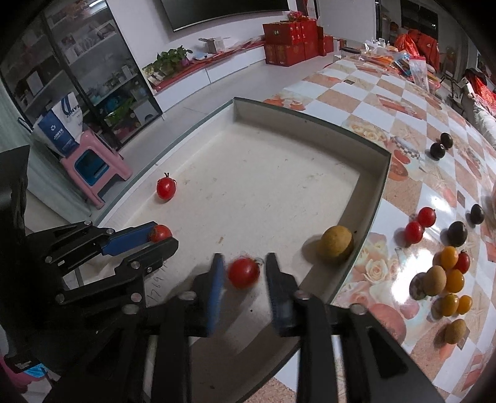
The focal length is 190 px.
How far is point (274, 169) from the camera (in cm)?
19.0
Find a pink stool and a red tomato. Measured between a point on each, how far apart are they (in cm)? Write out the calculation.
Pink stool: at (96, 161), depth ≈ 105.1 cm
Red tomato: at (244, 273), depth ≈ 12.4 cm
Gap in the image plane ≈ 114.6 cm
Depth gap = 105.1 - 12.4 = 92.7 cm
Straight-line distance = √(gap in the image plane² + depth gap²) = √(114.6² + 92.7²) = 147.4 cm
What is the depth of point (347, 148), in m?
0.172
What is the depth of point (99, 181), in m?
1.000
